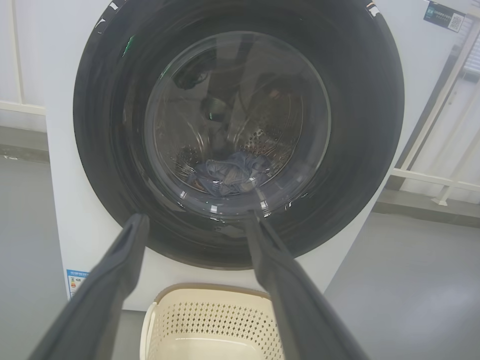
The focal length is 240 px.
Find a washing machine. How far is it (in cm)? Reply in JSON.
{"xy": [235, 105], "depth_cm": 40.2}
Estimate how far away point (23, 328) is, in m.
0.51
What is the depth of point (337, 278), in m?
0.84
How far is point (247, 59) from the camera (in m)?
0.35
